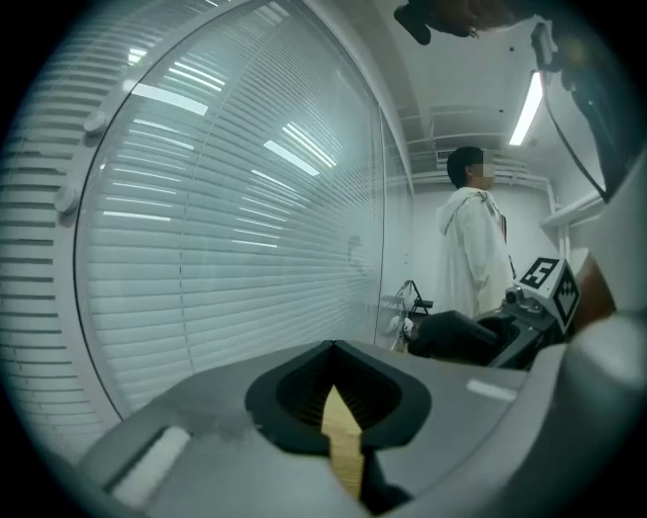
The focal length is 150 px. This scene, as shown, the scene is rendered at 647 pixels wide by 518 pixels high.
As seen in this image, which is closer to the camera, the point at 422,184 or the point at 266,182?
the point at 266,182

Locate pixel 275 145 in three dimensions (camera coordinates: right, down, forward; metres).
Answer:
(-0.119, -0.277, 0.303)

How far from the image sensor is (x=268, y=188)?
0.306 meters

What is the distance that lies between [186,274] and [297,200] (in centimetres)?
29.6

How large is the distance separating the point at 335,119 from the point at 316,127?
164 mm

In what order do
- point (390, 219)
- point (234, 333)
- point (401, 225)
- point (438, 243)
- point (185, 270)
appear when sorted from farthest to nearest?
point (438, 243) → point (401, 225) → point (390, 219) → point (234, 333) → point (185, 270)

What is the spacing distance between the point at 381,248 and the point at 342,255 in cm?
48.7

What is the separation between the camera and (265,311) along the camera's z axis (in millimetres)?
317

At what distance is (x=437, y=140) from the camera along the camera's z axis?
6.419 feet

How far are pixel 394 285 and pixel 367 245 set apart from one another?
0.808 meters

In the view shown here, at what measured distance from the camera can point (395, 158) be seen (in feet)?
4.507

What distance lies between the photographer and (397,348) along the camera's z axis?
1734 mm

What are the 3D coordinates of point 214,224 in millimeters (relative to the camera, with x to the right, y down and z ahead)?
(-192, -65, 227)

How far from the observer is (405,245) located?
186.1 cm

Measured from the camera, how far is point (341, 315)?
1.903 feet

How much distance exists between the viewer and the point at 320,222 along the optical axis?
17.85 inches

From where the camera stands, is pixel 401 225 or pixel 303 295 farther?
pixel 401 225
